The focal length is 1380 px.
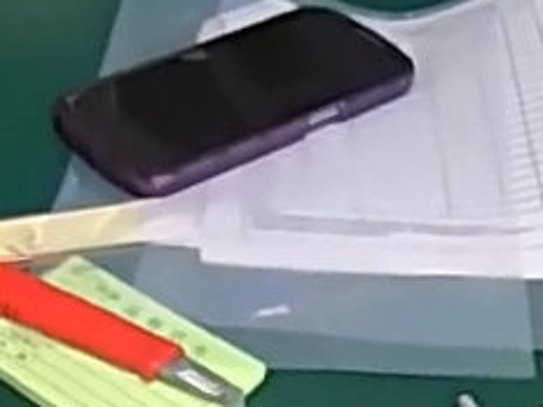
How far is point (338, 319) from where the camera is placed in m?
0.536

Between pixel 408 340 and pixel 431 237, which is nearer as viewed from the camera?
pixel 408 340

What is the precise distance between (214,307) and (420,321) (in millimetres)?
80

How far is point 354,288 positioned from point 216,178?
0.095 meters

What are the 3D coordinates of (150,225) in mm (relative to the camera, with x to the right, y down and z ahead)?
(-51, 9, 580)

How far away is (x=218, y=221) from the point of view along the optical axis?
58.4 centimetres

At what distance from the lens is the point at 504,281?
21.64 inches

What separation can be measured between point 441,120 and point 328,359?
17.7cm

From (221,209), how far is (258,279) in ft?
0.168

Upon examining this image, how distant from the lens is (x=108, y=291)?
1.779 ft

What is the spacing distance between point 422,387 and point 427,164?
140 mm

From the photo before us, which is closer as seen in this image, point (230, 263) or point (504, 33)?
point (230, 263)

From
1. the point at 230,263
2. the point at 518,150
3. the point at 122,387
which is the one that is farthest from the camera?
the point at 518,150

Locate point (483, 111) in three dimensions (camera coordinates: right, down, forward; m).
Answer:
(0.099, -0.043, 0.653)

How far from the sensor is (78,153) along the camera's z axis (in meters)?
0.623

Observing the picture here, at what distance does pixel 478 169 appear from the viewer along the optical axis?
614 millimetres

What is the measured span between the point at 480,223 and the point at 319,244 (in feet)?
0.229

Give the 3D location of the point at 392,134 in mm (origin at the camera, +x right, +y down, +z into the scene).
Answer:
(57, -32, 652)

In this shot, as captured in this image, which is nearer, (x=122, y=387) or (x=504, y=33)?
(x=122, y=387)

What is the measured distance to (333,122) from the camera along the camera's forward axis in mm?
650

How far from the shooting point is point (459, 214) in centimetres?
59.0

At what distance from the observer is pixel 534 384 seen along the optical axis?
1.679ft

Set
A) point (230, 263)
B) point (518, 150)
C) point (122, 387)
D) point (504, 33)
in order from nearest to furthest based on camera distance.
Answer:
point (122, 387) → point (230, 263) → point (518, 150) → point (504, 33)
